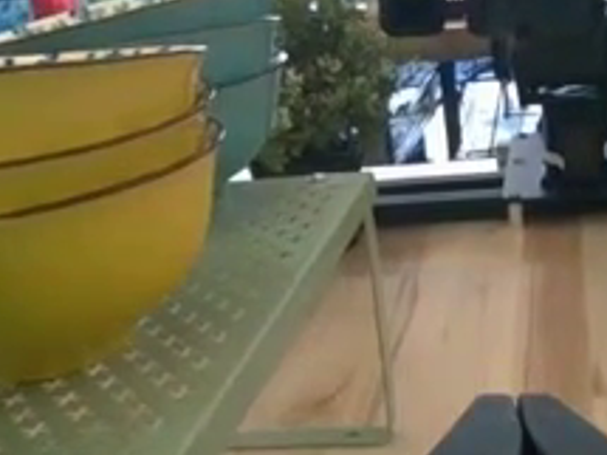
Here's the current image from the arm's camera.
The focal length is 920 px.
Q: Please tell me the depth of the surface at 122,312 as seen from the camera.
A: 246 millimeters
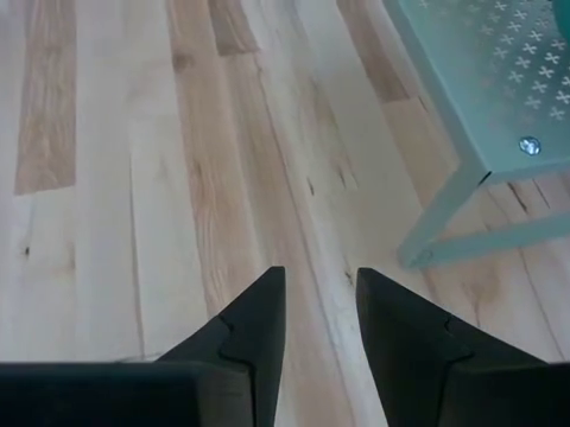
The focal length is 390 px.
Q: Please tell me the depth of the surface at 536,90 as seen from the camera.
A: 174 millimeters
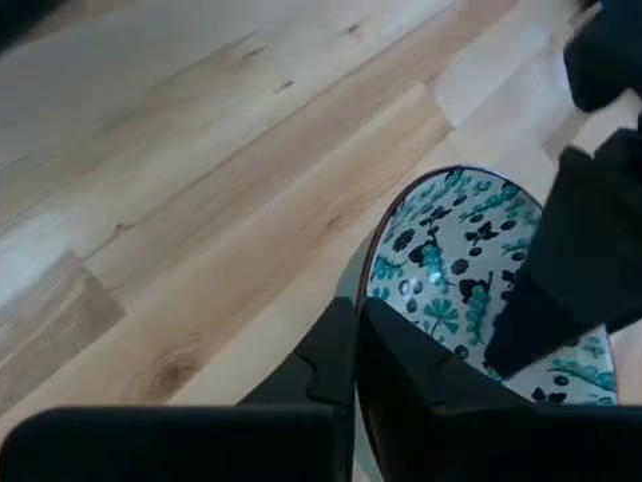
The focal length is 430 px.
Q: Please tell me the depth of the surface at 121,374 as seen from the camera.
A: 199 millimeters
